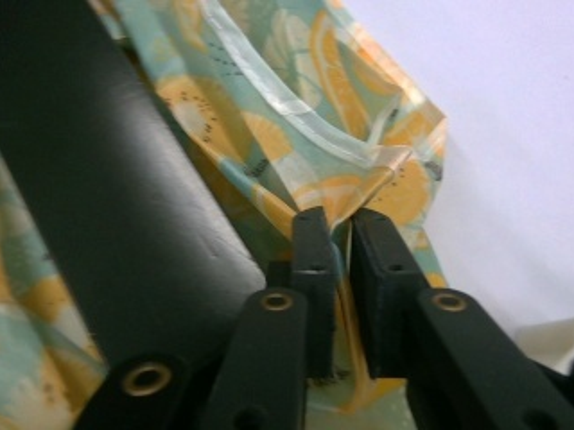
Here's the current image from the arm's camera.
the point at <282, 375> observed depth (cm): 5.3
distance from camera to the point at <69, 235> (cm): 11.1
the point at <433, 330> depth (from camera) (cm): 6.1
point-to-point distance the point at <282, 375>–the point at <69, 235> (cm): 8.5
